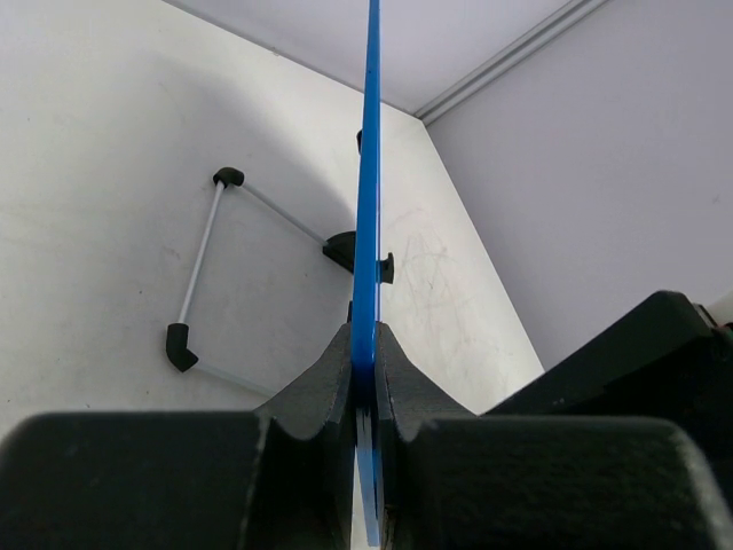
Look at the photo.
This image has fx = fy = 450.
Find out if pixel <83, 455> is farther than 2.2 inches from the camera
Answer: No.
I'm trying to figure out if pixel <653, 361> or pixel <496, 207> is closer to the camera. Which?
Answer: Pixel <653, 361>.
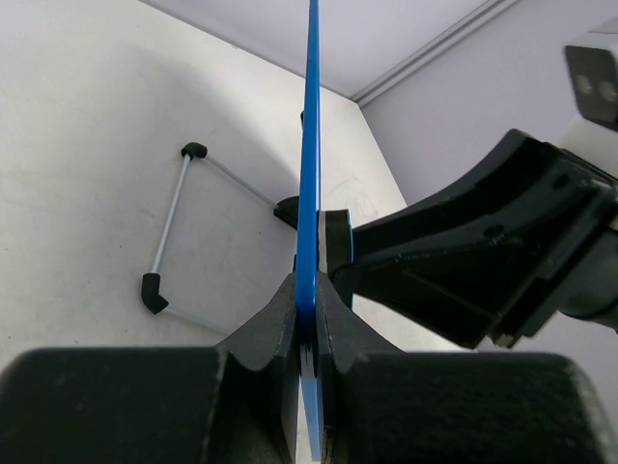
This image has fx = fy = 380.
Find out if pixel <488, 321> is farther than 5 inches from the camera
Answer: Yes.
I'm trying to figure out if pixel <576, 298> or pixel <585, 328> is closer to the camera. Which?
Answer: Pixel <576, 298>.
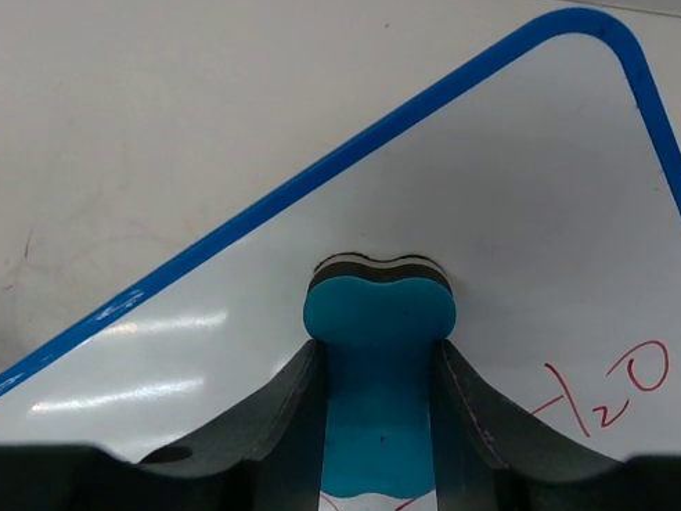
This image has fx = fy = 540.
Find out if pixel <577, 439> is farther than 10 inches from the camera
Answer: No.
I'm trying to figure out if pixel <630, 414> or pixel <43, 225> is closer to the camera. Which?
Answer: Pixel <630, 414>.
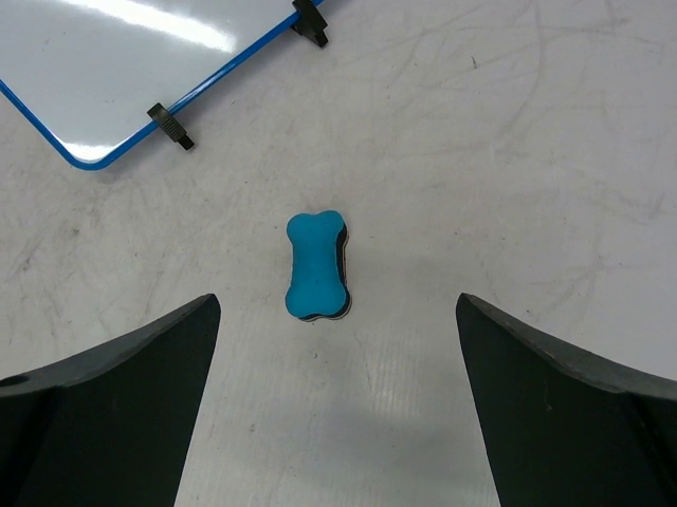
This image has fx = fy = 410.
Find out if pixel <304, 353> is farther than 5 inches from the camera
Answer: Yes.
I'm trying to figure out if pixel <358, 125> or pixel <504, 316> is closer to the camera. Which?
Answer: Pixel <504, 316>.
